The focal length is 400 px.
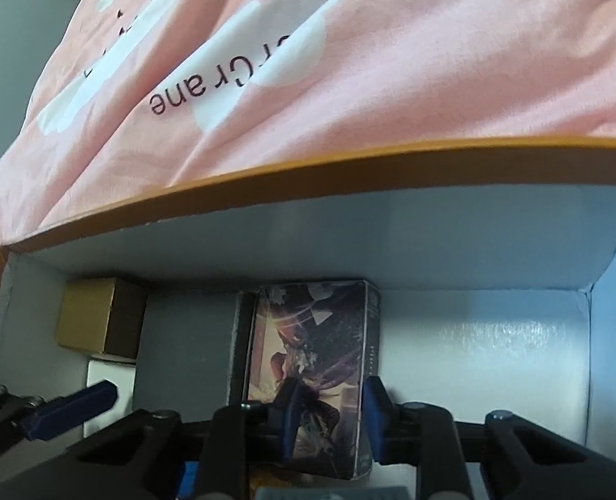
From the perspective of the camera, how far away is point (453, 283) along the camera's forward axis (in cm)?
16.1

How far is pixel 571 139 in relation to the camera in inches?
2.46

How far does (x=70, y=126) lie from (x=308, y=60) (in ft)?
0.751

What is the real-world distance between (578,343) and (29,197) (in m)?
0.408

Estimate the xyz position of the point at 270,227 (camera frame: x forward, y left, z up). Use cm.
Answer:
(12.6, 1.2, 0.7)

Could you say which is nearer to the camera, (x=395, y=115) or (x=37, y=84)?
(x=395, y=115)

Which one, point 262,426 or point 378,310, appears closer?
point 262,426

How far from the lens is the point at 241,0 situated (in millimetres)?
253

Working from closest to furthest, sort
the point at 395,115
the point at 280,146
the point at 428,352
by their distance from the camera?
the point at 428,352
the point at 395,115
the point at 280,146

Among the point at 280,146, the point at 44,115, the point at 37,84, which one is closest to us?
the point at 280,146

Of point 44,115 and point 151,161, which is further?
point 44,115

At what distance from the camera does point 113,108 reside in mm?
274

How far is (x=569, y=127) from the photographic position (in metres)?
0.159

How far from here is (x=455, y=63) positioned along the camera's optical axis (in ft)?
0.572

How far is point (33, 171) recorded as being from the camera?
30.5 centimetres

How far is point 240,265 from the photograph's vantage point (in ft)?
0.548

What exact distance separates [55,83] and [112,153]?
1.174ft

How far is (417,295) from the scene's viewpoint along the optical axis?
0.177 metres

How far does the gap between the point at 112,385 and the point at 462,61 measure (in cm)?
25.0

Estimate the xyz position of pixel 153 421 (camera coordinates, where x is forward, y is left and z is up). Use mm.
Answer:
(82, 37, -39)

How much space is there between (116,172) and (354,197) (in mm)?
238

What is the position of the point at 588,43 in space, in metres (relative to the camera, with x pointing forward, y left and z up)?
(0.148, -0.140, 0.113)

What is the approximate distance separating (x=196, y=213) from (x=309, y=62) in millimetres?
141
